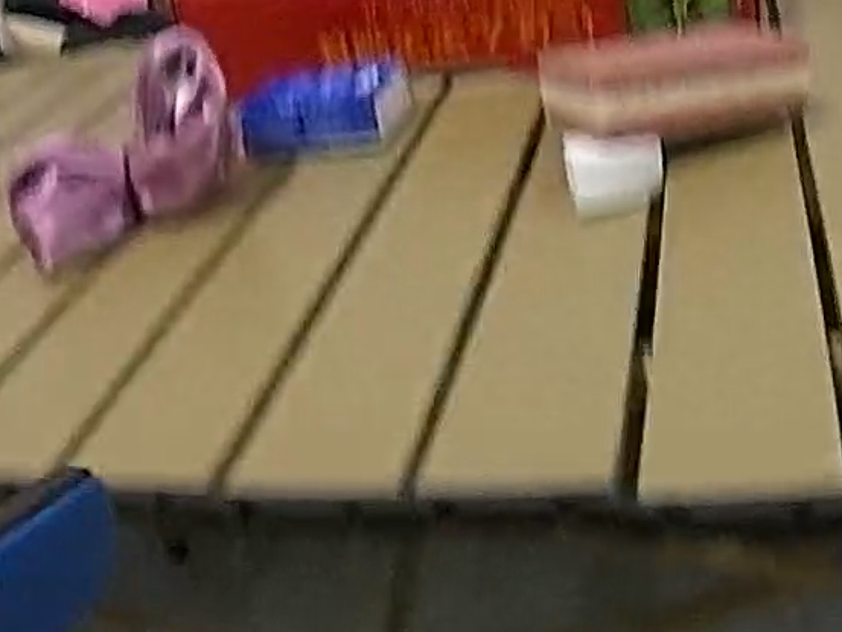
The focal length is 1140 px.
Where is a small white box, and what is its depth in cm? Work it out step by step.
Location: (612, 169)
Edge pixels: (565, 175), (663, 175)
Apparent size = 663 - 565 = 98 px
True size ≈ 4.1 cm
Depth = focal length · true size / apparent size = 1140 · 4.1 / 98 = 47.7 cm
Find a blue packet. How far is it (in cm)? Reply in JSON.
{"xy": [325, 105], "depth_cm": 54.9}
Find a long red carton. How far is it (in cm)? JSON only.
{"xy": [469, 14], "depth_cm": 60.6}
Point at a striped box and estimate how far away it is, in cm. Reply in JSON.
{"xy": [672, 84], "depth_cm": 46.0}
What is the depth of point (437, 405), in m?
0.345
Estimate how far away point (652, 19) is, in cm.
58.4
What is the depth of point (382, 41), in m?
0.626
